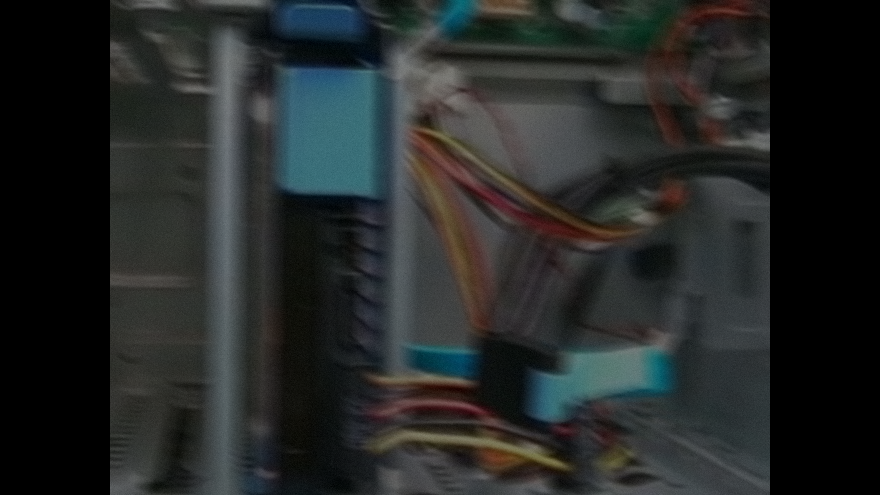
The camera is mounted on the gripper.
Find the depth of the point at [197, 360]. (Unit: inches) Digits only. 12.8
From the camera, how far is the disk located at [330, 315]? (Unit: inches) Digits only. 7.2
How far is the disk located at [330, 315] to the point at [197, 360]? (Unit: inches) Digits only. 6.4
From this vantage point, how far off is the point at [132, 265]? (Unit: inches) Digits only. 12.6
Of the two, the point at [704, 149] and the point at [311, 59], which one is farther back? point at [704, 149]
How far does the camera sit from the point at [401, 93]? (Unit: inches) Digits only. 7.5
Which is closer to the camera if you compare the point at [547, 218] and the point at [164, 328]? point at [547, 218]
